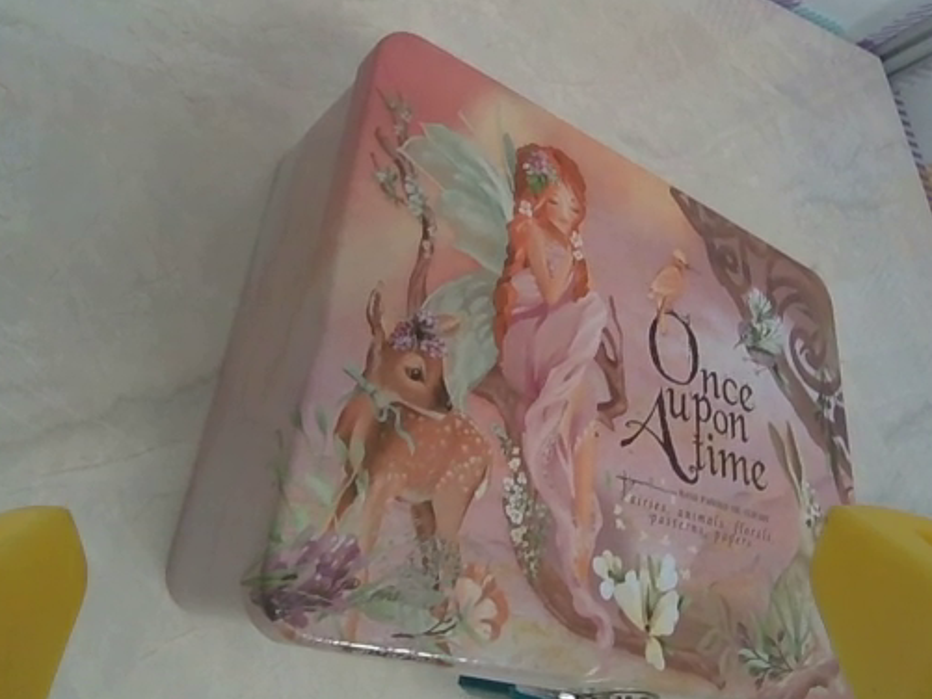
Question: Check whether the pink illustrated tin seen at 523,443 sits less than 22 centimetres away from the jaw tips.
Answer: yes

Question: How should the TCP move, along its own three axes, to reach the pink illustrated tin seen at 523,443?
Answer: 2.3 centimetres right; 6.3 centimetres down; 9.7 centimetres forward

